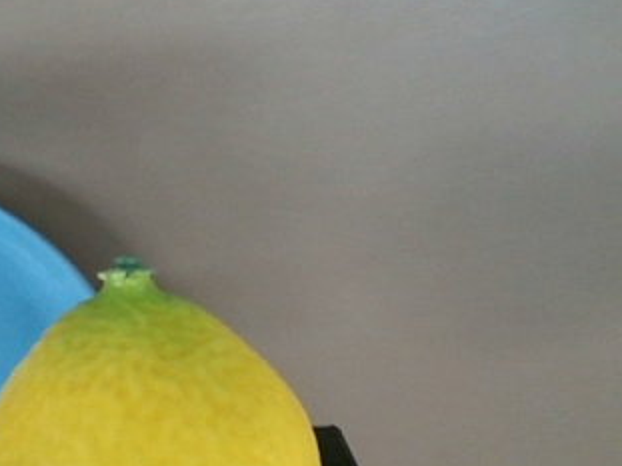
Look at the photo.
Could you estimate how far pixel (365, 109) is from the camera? Estimated at 0.298 m.
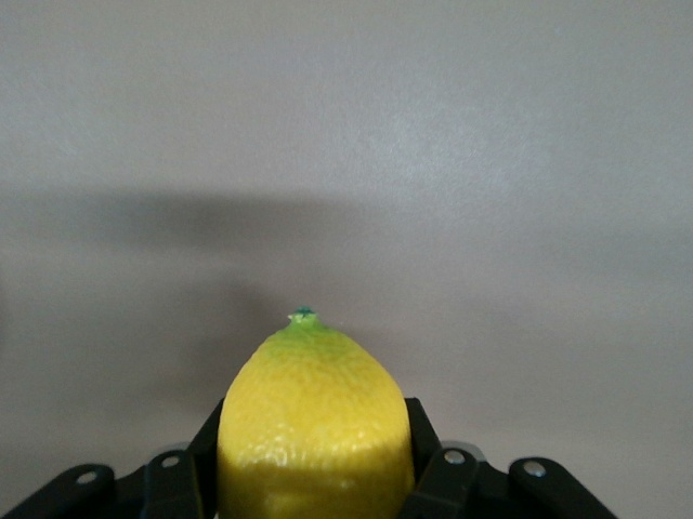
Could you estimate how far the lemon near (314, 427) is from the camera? Estimated at 0.105 m.
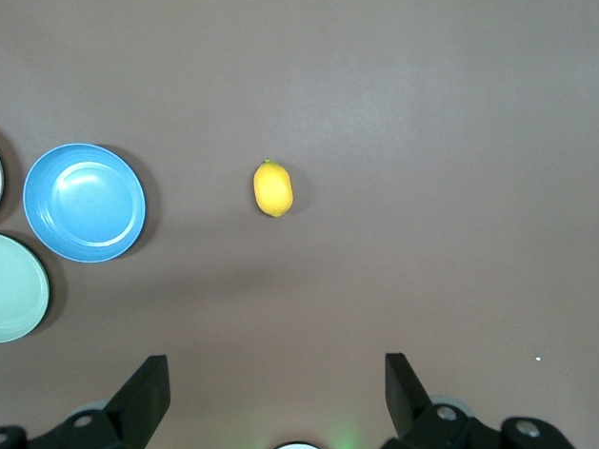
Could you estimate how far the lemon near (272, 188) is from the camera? Estimated at 0.567 m.
